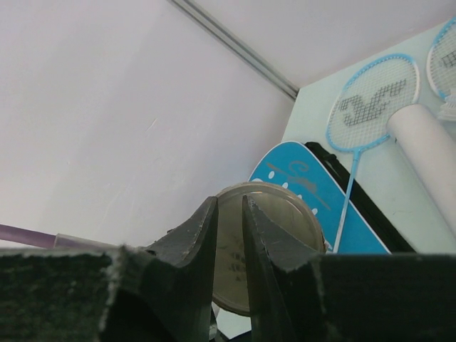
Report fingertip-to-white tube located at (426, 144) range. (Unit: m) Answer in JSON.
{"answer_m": 0.355}
